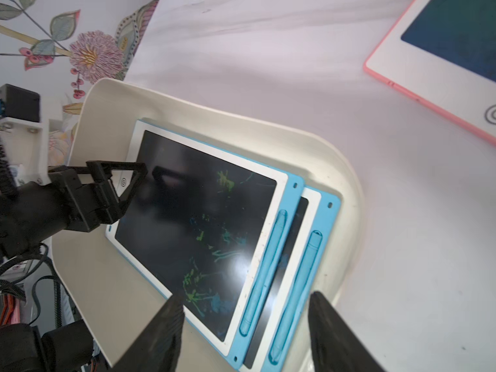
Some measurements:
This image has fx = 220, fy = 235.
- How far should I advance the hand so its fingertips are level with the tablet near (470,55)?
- About 11.4 cm, forward only.
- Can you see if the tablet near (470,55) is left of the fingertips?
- no
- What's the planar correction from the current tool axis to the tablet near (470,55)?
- It's 15.9 cm right and 9.6 cm up in the gripper's frame.
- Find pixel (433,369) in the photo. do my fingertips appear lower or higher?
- The fingertips are higher in the photo.
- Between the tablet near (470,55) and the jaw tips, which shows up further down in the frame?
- The jaw tips are further down in the frame.
